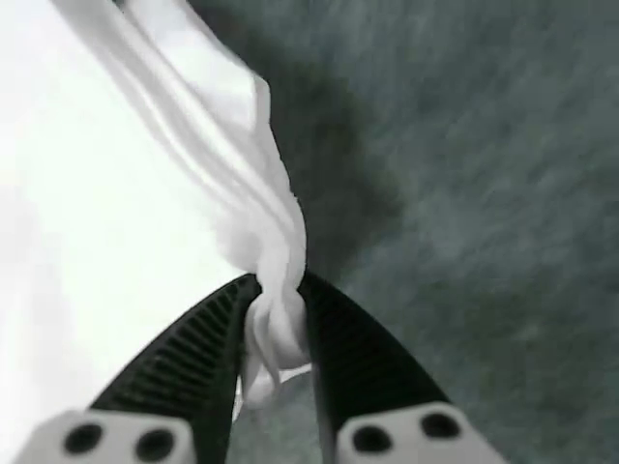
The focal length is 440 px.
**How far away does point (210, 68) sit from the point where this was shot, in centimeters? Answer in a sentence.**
By my estimate, point (210, 68) is 13.9 cm from the camera.

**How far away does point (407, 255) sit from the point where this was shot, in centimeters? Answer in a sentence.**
By my estimate, point (407, 255) is 15.8 cm from the camera.

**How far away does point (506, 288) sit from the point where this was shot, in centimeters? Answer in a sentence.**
By my estimate, point (506, 288) is 16.1 cm from the camera.

